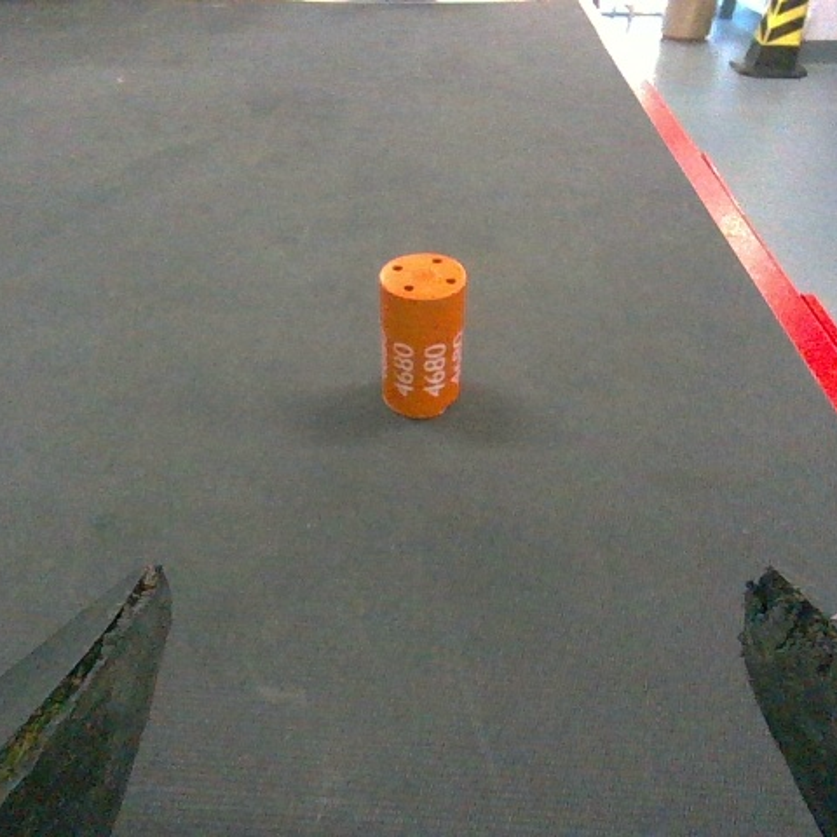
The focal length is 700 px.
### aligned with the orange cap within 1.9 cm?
Nope.

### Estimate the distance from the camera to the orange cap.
34.9 cm.

